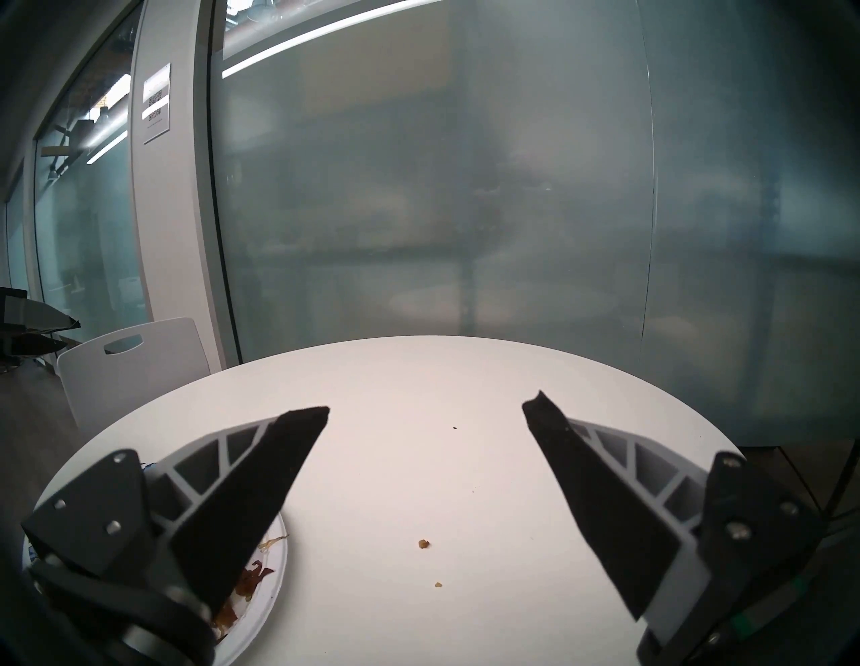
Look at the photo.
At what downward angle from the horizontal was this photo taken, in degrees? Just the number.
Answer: 16
